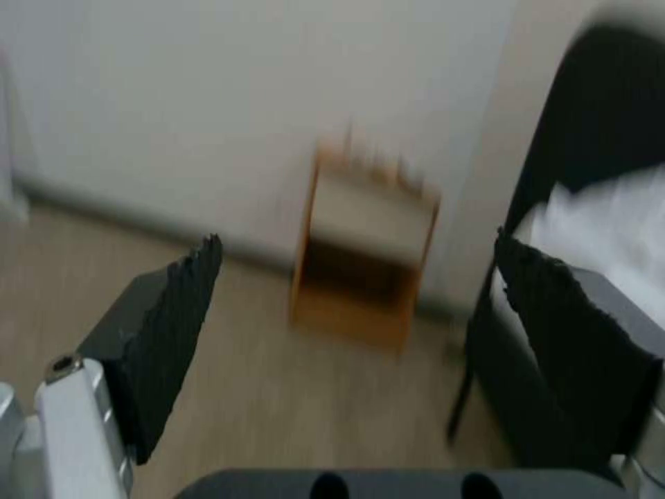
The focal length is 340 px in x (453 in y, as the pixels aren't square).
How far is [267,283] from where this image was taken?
1251mm

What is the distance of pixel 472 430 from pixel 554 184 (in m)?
0.559

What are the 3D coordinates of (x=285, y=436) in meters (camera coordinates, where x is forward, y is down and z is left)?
(0.779, 0.324, 0.114)

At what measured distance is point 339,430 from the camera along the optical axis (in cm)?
83.6

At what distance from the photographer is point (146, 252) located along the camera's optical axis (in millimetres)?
1205

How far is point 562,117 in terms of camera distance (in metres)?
0.677

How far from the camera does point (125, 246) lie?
1197 millimetres

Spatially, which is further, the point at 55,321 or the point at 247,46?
the point at 247,46

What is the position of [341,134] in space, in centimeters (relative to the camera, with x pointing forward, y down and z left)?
(126.8, -33.2, -2.7)

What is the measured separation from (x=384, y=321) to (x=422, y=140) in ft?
1.771

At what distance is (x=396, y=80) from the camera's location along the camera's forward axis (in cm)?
121.9

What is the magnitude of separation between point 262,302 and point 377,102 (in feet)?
2.240

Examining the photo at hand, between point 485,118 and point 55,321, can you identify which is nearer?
point 55,321

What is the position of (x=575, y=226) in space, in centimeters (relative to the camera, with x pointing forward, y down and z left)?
(62.5, -3.4, -45.0)

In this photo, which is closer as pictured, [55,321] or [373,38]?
[55,321]

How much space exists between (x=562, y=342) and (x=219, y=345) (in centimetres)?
95.5

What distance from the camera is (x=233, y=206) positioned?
1.333 meters

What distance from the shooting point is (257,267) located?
51.75 inches

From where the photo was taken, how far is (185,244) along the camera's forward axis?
4.309ft

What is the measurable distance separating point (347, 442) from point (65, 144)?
1284mm

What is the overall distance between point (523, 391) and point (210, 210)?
1146 mm
